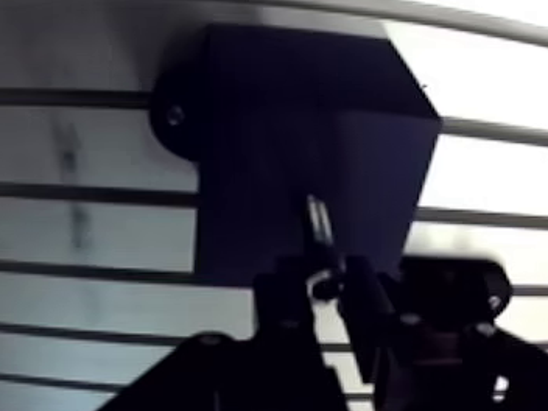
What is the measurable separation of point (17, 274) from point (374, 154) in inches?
8.20

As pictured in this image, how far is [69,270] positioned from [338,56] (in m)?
0.182

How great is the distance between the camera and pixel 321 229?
183 millimetres

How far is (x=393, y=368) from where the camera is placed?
0.130 metres

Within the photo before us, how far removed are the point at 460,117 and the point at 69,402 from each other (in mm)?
298

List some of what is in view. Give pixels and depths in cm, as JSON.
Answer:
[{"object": "black holder", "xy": [458, 285], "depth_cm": 30.6}, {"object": "dark block", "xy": [307, 111], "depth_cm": 17.6}]

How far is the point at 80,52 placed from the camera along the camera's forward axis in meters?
0.229

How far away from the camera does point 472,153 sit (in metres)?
0.272

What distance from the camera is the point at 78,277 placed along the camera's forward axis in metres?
0.302

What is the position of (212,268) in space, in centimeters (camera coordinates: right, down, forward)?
(-2.2, 2.2, 20.9)

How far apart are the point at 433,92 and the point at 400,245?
8.0 centimetres

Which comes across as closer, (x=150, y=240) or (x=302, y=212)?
(x=302, y=212)

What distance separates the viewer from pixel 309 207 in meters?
0.190

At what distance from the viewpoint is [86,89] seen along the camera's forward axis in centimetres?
24.5

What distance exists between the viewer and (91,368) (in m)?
0.345

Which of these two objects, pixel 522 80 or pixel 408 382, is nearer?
pixel 408 382

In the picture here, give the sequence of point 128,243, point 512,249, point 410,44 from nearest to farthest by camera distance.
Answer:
point 410,44 < point 128,243 < point 512,249

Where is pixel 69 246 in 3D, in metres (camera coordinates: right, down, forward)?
(-0.103, 0.021, 0.288)
